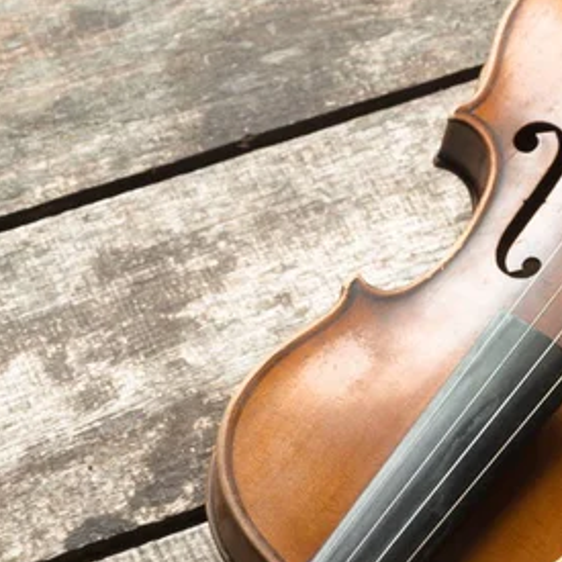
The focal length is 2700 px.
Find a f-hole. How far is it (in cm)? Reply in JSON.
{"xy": [536, 197], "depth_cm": 107.0}
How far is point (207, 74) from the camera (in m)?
1.19
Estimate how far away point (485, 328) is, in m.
1.03
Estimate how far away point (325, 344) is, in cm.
103.4
